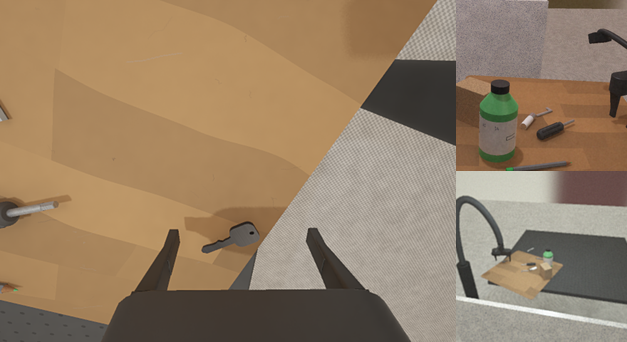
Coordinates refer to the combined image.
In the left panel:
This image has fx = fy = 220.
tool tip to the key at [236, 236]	0.02 m.
